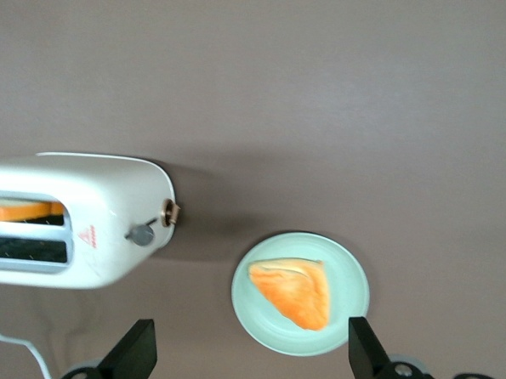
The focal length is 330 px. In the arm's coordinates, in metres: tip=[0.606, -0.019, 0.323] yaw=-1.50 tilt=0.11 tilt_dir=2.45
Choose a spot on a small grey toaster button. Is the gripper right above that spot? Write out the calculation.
Small grey toaster button: pixel (140, 235)
Spot straight below the gripper: (287, 193)
Error right in the picture ≈ -0.150 m
Error up in the picture ≈ -0.017 m
Picture right, in the arm's axes = (cos(yaw), sin(yaw)) = (cos(-1.50), sin(-1.50)) = (0.071, -0.997)
Picture up, in the arm's axes = (-sin(yaw), cos(yaw)) = (0.997, 0.071)
Move = error right × picture right + error up × picture up = -0.150 × (0.071, -0.997) + (-0.017) × (0.997, 0.071) = (-0.028, 0.148) m
New position = tip + move = (0.606, -0.019) + (-0.028, 0.148) = (0.578, 0.129) m
Distance to move = √((-0.028)² + 0.148²) = 0.151 m
Lined up (within 0.02 m)? 0.151 ≥ 0.02, so no
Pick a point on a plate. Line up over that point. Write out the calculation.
Plate: pixel (340, 319)
Spot straight below the gripper: (287, 193)
Error right in the picture ≈ 0.077 m
Error up in the picture ≈ -0.194 m
Picture right, in the arm's axes = (cos(yaw), sin(yaw)) = (cos(-1.50), sin(-1.50)) = (0.071, -0.997)
Picture up, in the arm's axes = (-sin(yaw), cos(yaw)) = (0.997, 0.071)
Move = error right × picture right + error up × picture up = 0.077 × (0.071, -0.997) + (-0.194) × (0.997, 0.071) = (-0.188, -0.091) m
New position = tip + move = (0.606, -0.019) + (-0.188, -0.091) = (0.418, -0.110) m
Distance to move = √((-0.188)² + (-0.091)²) = 0.209 m
Lined up before moving (within 0.02 m)? 0.209 ≥ 0.02, so no
